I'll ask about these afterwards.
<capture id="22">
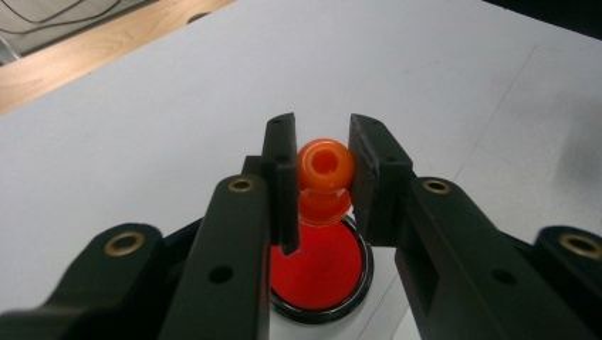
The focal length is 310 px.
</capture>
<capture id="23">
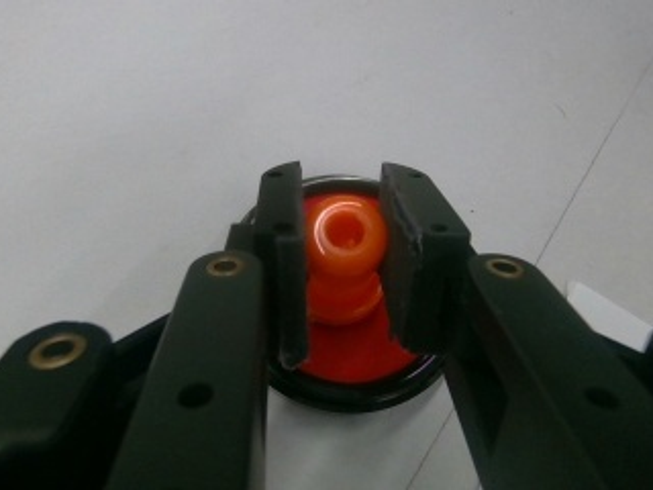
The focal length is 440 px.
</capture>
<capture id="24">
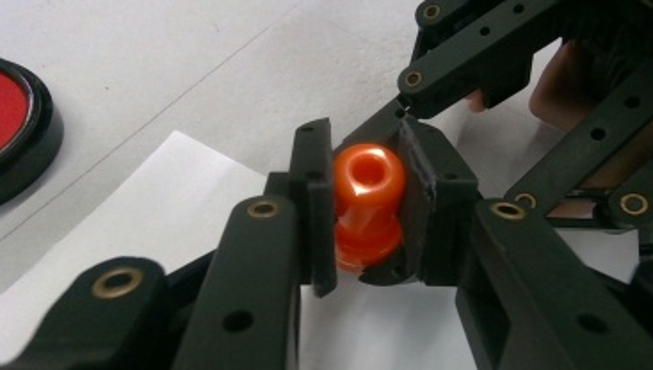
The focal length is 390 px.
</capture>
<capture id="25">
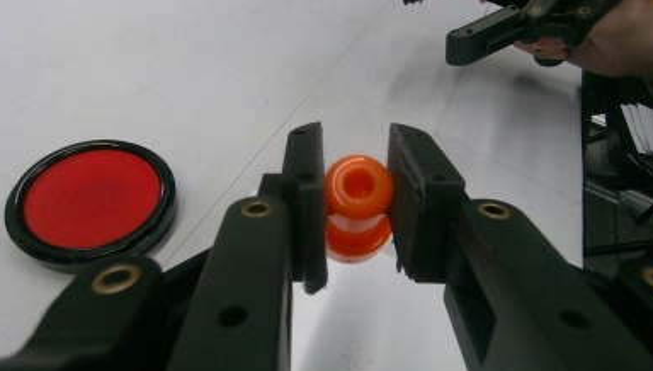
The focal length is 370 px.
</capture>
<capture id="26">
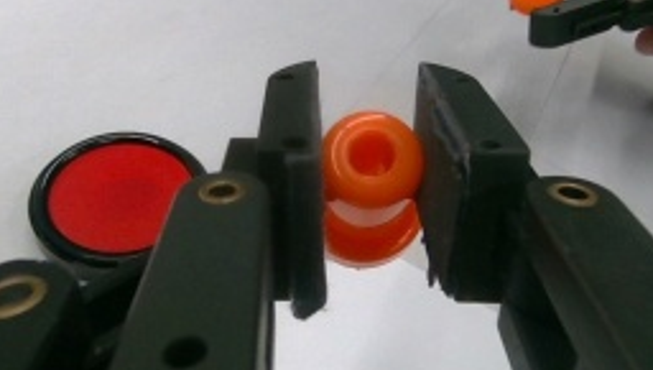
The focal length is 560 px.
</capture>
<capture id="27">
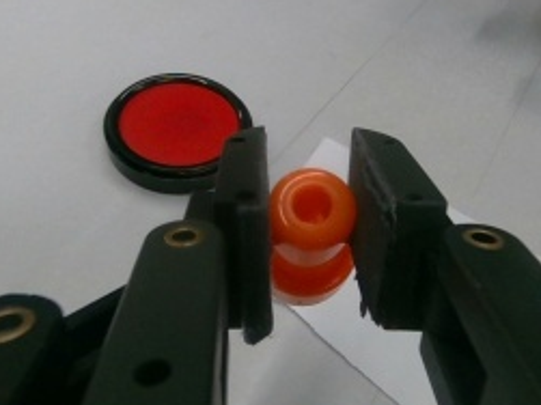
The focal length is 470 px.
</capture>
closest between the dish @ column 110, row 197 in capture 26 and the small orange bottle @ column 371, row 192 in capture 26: The small orange bottle.
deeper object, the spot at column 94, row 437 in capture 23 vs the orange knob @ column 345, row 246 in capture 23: The orange knob @ column 345, row 246 in capture 23.
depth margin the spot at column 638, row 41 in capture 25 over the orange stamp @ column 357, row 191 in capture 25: 0.13 meters.
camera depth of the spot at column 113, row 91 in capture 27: 0.24 meters.
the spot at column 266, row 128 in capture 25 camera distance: 0.23 meters.
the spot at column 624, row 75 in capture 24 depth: 0.10 meters.
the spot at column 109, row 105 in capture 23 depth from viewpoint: 0.15 meters.
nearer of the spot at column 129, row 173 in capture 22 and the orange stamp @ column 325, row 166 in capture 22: The orange stamp @ column 325, row 166 in capture 22.
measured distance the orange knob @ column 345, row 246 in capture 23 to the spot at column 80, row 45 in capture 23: 0.14 meters.
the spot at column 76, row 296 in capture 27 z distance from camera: 0.18 meters.
